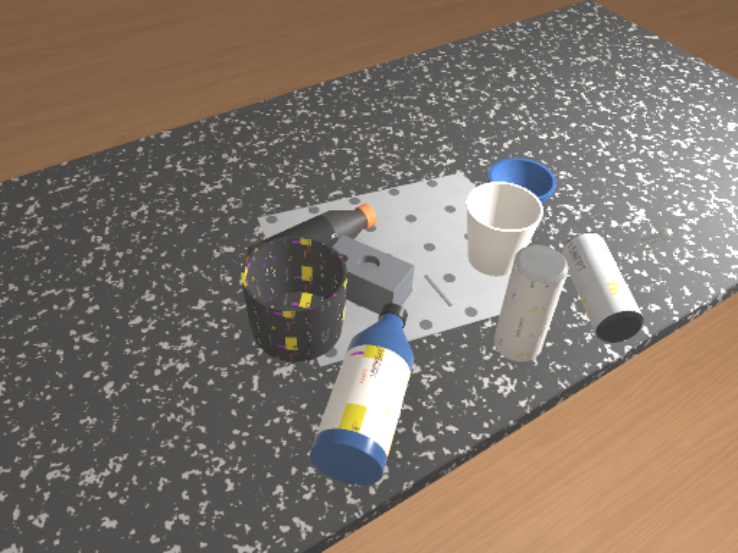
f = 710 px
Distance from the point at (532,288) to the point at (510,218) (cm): 21 cm
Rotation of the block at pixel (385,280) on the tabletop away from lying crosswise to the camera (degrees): 30 deg
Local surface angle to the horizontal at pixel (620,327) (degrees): 90 deg
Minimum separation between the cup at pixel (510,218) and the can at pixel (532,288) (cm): 7 cm
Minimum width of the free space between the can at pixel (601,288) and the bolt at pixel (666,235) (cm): 6 cm
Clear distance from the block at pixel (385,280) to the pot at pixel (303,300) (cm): 1 cm
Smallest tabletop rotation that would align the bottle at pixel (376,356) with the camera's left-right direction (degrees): 75 deg
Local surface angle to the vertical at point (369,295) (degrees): 0 deg
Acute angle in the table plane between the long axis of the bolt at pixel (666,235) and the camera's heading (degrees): 59 deg
